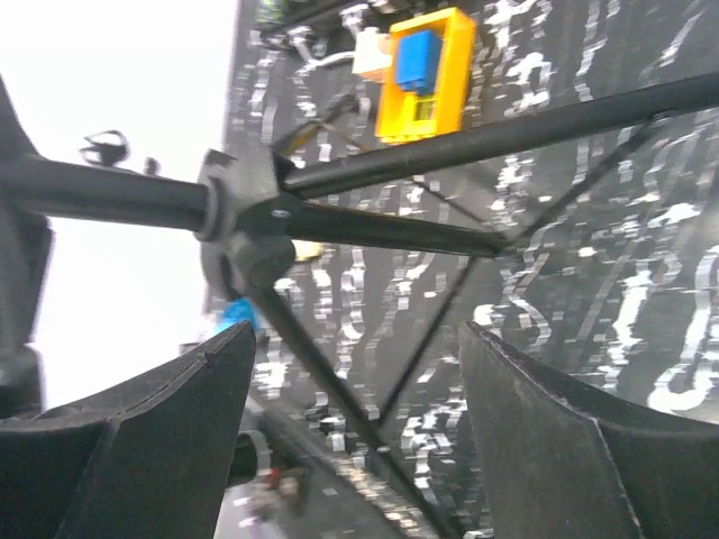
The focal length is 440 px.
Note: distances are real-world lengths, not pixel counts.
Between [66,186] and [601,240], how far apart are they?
0.29 m

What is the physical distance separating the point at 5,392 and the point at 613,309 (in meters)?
0.37

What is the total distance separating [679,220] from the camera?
0.833 feet

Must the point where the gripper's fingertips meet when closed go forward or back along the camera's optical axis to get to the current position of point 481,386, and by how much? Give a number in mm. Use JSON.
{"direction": "back", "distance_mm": 27}

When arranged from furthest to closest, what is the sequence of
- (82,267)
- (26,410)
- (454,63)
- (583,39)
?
(82,267) > (454,63) > (583,39) > (26,410)

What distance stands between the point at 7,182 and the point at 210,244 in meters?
0.07

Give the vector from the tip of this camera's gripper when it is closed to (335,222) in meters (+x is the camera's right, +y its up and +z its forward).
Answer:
(-0.010, 0.043, 0.053)

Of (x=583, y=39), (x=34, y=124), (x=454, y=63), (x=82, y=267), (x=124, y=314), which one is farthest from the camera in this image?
(x=124, y=314)

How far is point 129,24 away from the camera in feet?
2.10

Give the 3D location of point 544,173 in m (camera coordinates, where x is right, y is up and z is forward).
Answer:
(0.132, 0.072, 0.315)

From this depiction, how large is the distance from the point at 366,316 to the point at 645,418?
0.38m

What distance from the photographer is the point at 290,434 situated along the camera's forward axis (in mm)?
550

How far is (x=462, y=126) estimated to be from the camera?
1.211 feet

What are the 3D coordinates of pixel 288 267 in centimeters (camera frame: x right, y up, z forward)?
(-2.7, 0.2, 16.6)

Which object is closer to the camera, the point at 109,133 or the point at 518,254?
the point at 518,254

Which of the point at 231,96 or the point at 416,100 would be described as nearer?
the point at 416,100

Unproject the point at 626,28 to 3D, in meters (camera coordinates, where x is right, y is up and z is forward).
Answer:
(0.169, 0.156, 0.277)

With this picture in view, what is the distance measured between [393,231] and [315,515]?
419mm

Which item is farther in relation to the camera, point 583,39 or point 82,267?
point 82,267

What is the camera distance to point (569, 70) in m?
0.30

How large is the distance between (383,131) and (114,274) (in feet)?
1.75

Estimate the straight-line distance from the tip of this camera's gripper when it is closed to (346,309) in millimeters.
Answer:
326

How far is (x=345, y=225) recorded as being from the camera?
8.15 inches

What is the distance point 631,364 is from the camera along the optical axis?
0.27 meters

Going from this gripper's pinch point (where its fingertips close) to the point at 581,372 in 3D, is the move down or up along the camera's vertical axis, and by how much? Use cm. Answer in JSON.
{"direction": "down", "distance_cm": 4.6}

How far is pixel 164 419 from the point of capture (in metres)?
0.08

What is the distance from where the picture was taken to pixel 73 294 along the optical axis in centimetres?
67.4
